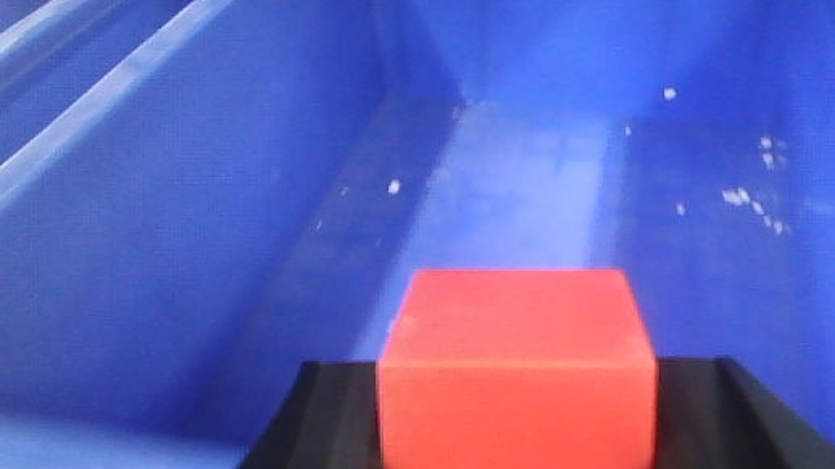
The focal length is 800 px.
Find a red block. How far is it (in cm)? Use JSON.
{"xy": [516, 427], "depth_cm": 9.8}
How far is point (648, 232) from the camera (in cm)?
52.2
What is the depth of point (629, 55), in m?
0.599
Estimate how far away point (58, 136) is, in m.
0.317
